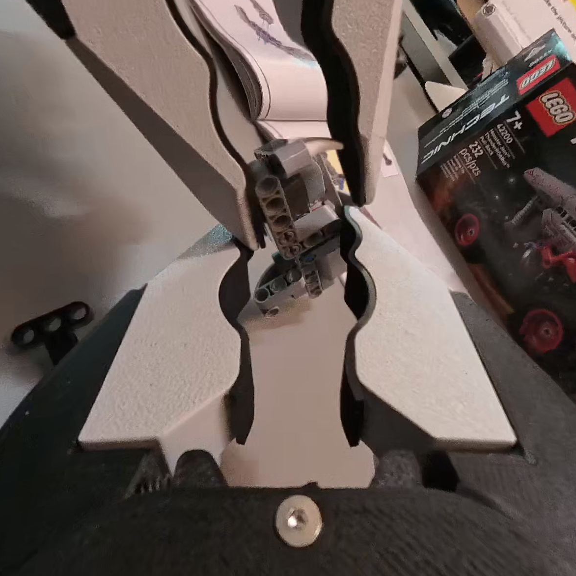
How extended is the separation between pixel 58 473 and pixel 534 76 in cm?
36.6

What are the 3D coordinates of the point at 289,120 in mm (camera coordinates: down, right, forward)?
(-122, 1, 271)

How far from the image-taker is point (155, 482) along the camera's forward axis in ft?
0.223

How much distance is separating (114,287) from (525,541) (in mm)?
152

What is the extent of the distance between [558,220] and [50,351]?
32.2 centimetres

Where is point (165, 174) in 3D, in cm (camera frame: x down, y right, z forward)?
(-5.9, -6.2, 19.7)

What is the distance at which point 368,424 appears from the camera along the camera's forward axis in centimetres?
7.5

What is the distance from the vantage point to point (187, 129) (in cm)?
8.3

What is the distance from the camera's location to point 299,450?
0.182 meters

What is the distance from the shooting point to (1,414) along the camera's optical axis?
0.129 m

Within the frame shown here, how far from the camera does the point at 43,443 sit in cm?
6.6

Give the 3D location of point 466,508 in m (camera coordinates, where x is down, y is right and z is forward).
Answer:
(0.028, 0.023, 0.054)

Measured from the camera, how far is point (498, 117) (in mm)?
292

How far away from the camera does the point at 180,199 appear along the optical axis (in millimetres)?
196

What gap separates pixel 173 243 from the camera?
18.5 centimetres
